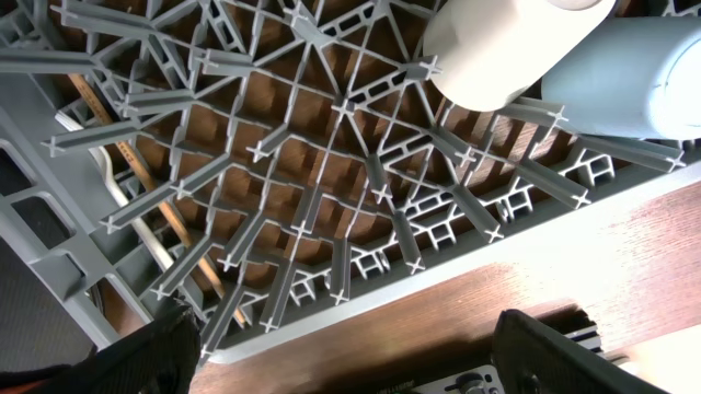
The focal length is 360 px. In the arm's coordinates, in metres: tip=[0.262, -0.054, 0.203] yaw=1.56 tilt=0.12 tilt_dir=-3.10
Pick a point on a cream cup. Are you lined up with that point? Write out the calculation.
Cream cup: pixel (504, 44)
Spot straight below the gripper: (350, 161)
Offset right in the image ≈ 0.077 m
Offset up in the image ≈ 0.081 m
Image right, in the arm's axes = (cos(yaw), sin(yaw)) = (cos(1.56), sin(1.56)) = (0.011, 1.000)
Image up, in the arm's axes = (-sin(yaw), cos(yaw)) = (-1.000, 0.011)
Move = offset right * image right + offset up * image up = 0.077 * (0.011, 1.000) + 0.081 * (-1.000, 0.011) = (-0.080, 0.078) m
Goal = tip + move = (0.262, -0.054) + (-0.080, 0.078) = (0.182, 0.024) m
Distance to move = sqrt((-0.080)^2 + 0.078^2) = 0.112 m
Lined up (within 0.02 m)? 0.112 >= 0.02, so no
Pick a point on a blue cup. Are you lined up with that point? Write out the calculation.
Blue cup: pixel (624, 76)
Spot straight below the gripper: (350, 161)
Offset right in the image ≈ 0.150 m
Offset up in the image ≈ 0.067 m
Image right, in the arm's axes = (cos(yaw), sin(yaw)) = (cos(1.56), sin(1.56)) = (0.011, 1.000)
Image up, in the arm's axes = (-sin(yaw), cos(yaw)) = (-1.000, 0.011)
Move = offset right * image right + offset up * image up = 0.150 * (0.011, 1.000) + 0.067 * (-1.000, 0.011) = (-0.065, 0.151) m
Goal = tip + move = (0.262, -0.054) + (-0.065, 0.151) = (0.197, 0.097) m
Distance to move = sqrt((-0.065)^2 + 0.151^2) = 0.164 m
Lined up (within 0.02 m)? 0.164 >= 0.02, so no
